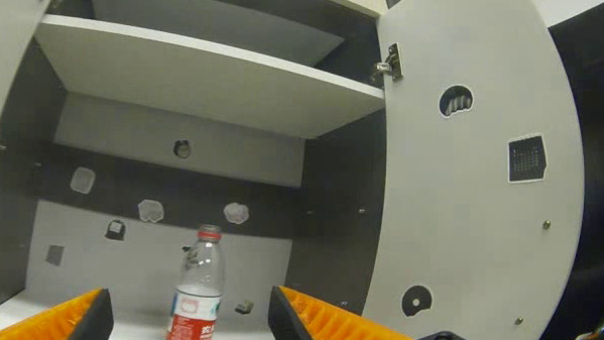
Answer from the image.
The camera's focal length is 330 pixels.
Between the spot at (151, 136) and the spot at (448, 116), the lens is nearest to the spot at (448, 116).
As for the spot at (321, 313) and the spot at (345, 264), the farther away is the spot at (345, 264).
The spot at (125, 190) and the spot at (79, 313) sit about 45cm from each other.
